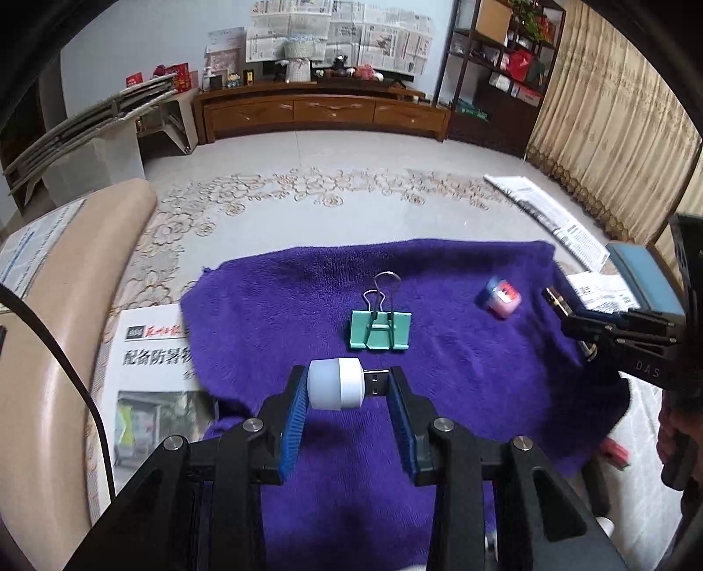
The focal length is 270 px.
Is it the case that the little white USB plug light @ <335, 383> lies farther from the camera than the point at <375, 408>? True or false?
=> False.
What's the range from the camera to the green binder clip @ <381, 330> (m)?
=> About 0.18 meters.
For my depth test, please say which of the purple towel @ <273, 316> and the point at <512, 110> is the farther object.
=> The farther one is the point at <512, 110>.
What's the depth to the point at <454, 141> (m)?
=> Depth: 1.86 meters.
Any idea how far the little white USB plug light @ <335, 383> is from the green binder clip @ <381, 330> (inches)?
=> I get 3 inches.
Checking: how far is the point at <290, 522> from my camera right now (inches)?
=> 4 inches or so.
